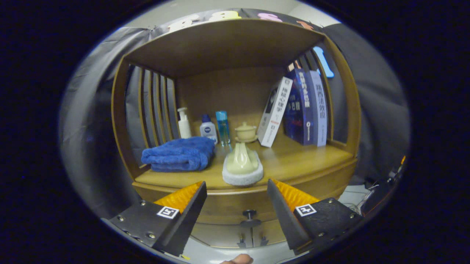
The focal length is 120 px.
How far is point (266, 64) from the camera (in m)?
0.434
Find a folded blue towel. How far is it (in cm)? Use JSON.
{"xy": [180, 153], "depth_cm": 23.8}
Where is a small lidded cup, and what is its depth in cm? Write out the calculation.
Pixel: (245, 133)
Edge pixels: (235, 132), (256, 132)
Size in the image = 256 - 235 = 21 px
Real size: about 7.2 cm
Distance from the camera = focal length * real size / size in the image = 120 * 7.2 / 21 = 41.1 cm
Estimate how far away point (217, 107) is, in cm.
50.3
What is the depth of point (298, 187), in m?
0.177
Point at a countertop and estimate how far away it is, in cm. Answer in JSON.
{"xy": [304, 161], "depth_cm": 23.1}
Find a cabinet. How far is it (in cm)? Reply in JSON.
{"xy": [235, 205], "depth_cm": 17.8}
